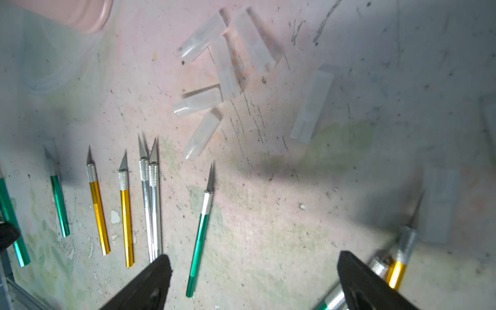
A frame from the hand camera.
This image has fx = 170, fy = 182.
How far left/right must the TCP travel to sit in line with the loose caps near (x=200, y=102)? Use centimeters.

4.4 cm left

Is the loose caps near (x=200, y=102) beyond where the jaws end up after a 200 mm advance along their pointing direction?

No

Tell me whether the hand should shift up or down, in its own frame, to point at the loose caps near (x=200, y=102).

Up

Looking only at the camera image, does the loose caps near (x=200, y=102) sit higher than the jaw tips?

Yes

